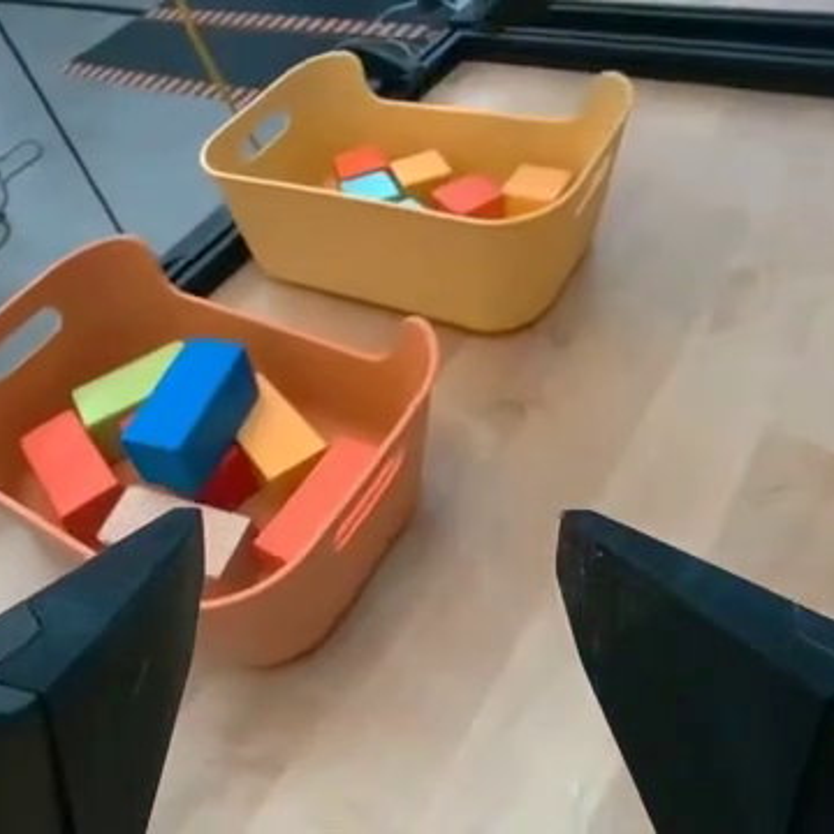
[request] Would it be wrong to say the part of the orange bin located at 5,369 is in the left half of the picture?
[reply] no
[request] Nudging the blue bar located at 191,415 sideways with fingers on its right side in the camera's view: away from the gripper or toward the gripper?
[reply] away from the gripper
[request] Taking the gripper as zero, is the blue bar located at 191,415's sideways error toward the camera's right or left?
[reply] left
